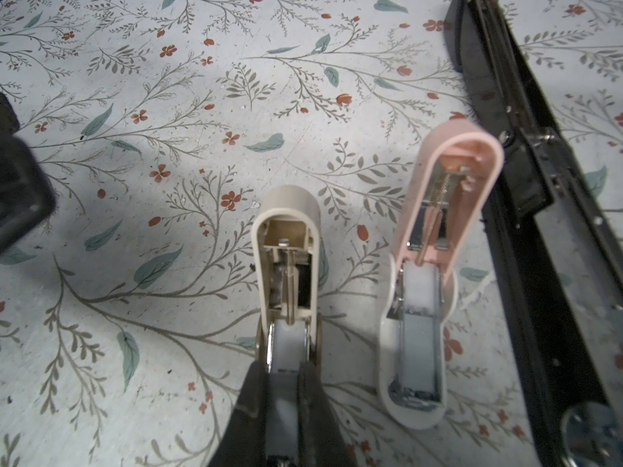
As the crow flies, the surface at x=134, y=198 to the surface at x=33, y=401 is 11.3 centimetres.
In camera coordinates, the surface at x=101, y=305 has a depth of 13.7 centimetres.
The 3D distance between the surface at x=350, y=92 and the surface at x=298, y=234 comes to 15.6 centimetres.
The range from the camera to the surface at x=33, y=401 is 11.8 centimetres.
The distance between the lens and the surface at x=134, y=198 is 16.5 centimetres.
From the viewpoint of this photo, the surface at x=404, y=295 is 11.9 centimetres away.
